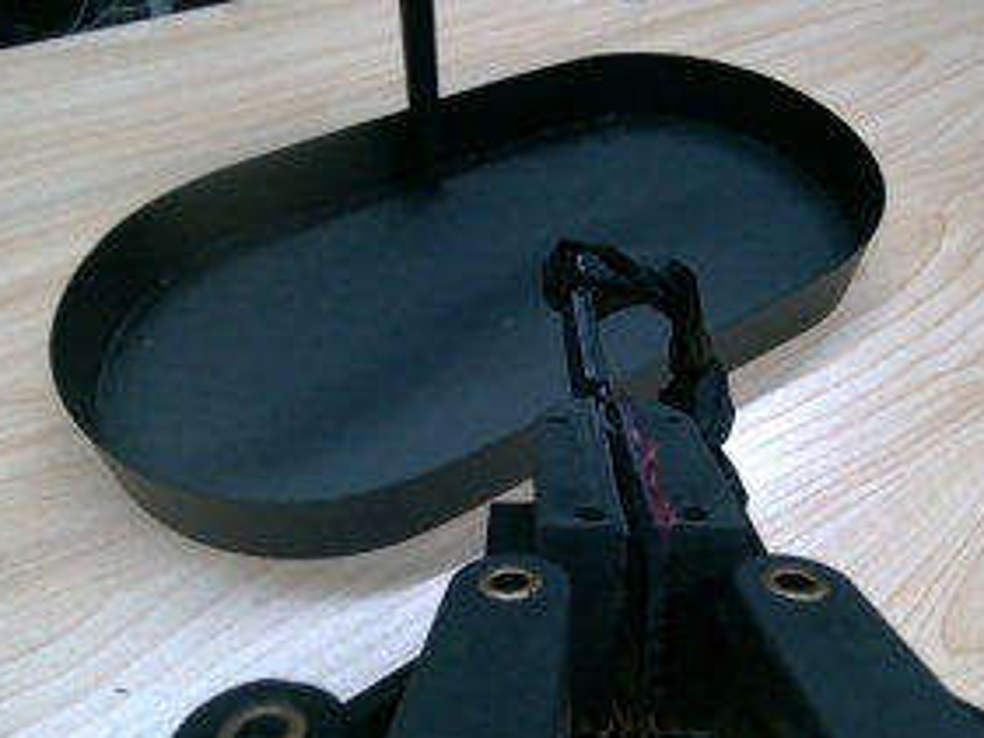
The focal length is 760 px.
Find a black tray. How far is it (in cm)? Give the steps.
Pixel: (306, 348)
Edges: (95, 441), (856, 137)
Size in pixels = √((856 - 95)² + (441 - 137)²) = 819 px
True size ≈ 29.8 cm
Depth = focal length · true size / size in pixels = 760 · 29.8 / 819 = 27.7 cm
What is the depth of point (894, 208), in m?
0.322
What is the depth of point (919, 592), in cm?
21.1
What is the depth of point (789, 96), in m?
0.319
